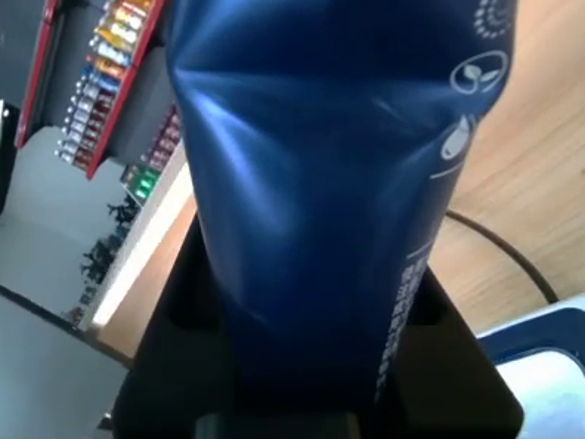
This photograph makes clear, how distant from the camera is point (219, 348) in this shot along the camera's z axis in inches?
3.04

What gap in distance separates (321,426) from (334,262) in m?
0.025

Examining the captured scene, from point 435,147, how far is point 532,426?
16.6 centimetres

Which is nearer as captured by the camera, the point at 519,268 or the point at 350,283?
the point at 350,283

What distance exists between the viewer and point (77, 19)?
2273 mm

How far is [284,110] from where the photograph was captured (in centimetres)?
4.8

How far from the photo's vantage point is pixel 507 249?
0.990ft

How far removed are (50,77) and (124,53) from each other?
45.5 centimetres

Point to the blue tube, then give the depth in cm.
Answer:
(330,155), 5.0 cm

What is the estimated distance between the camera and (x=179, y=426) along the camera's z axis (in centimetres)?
6.7

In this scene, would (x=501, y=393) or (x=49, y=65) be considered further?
(x=49, y=65)

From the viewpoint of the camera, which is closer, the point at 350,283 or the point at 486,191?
the point at 350,283

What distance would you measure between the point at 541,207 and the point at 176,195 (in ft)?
0.964

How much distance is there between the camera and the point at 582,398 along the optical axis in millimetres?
166

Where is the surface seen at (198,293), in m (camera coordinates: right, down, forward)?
(-0.017, 0.013, 0.086)

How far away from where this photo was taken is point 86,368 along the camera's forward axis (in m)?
0.642

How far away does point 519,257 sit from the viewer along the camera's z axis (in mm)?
287

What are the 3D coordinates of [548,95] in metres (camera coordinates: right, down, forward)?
(0.168, -0.082, 0.328)

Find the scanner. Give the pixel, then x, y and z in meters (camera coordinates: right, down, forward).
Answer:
(573, 364), at (0.094, 0.048, 0.171)
